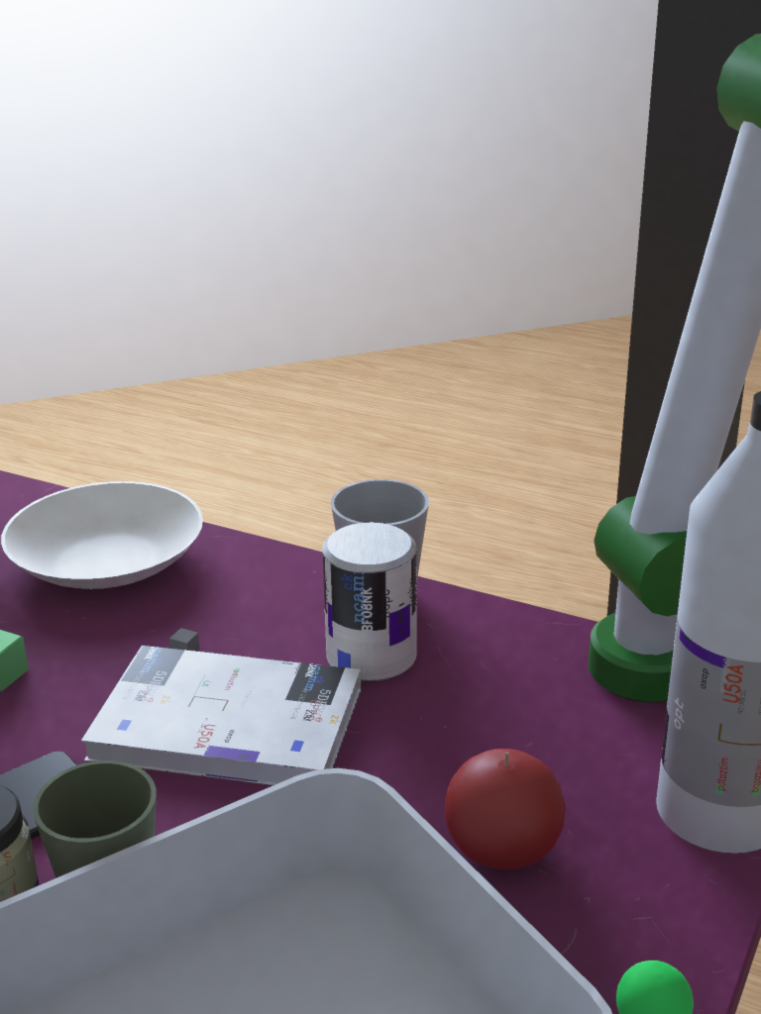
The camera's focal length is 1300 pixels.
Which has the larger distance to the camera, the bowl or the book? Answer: The bowl
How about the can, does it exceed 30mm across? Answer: Yes
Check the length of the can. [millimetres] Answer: Around 126mm
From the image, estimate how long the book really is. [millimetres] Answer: Around 184mm
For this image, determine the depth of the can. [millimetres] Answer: Around 1003mm
